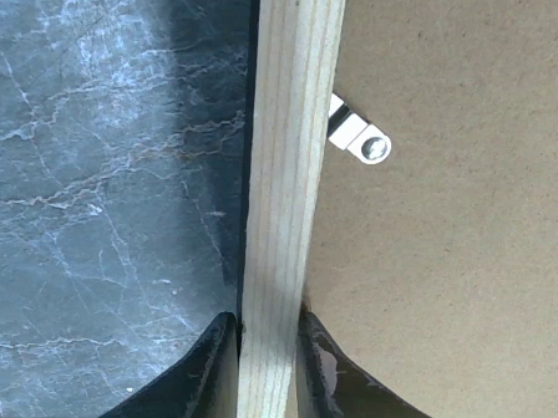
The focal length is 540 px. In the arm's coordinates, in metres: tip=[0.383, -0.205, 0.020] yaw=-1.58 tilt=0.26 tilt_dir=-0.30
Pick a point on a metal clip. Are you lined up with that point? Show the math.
Metal clip: pixel (354, 133)
Spot straight below the gripper: (265, 323)
Gap right in the image ≈ 0.021 m
Gap up in the image ≈ 0.053 m
Image right, in the arm's axes = (cos(yaw), sin(yaw)) = (cos(-1.58), sin(-1.58)) = (-0.009, -1.000)
Image up, in the arm's axes = (-sin(yaw), cos(yaw)) = (1.000, -0.009)
Move = gap right * image right + gap up * image up = 0.021 * (-0.009, -1.000) + 0.053 * (1.000, -0.009) = (0.053, -0.021) m
New position = tip + move = (0.383, -0.205) + (0.053, -0.021) = (0.436, -0.226) m
Length of the move = sqrt(0.053^2 + (-0.021)^2) = 0.057 m
Lined up (within 0.02 m)? 0.057 >= 0.02, so no
